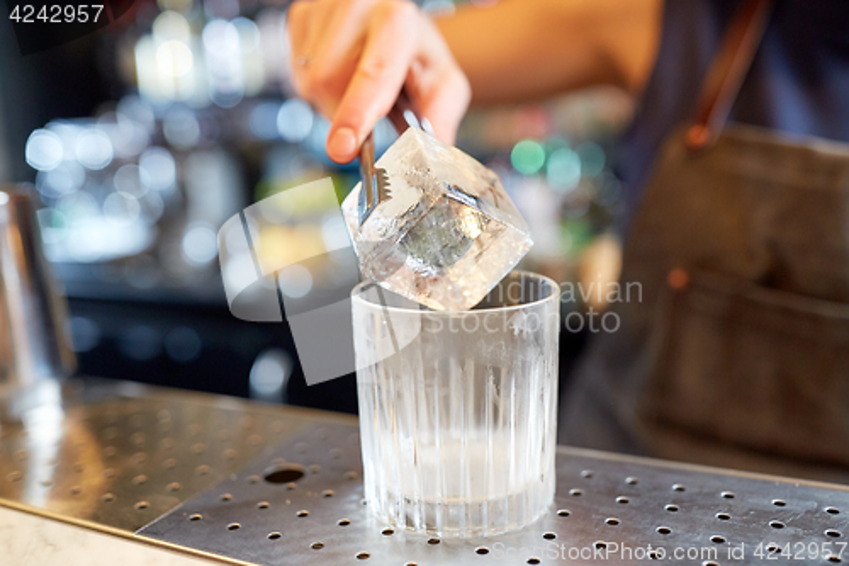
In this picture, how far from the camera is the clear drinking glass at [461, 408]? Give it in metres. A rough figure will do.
about 0.45 m

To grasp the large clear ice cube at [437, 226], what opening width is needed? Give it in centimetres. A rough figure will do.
about 6 cm

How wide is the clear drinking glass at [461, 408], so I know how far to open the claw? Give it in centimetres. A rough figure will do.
about 8 cm

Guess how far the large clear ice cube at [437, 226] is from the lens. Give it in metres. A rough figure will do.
about 0.43 m

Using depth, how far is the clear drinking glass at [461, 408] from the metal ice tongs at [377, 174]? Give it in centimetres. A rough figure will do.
about 10 cm

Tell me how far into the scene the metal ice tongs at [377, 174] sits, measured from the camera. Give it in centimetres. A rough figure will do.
about 46 cm

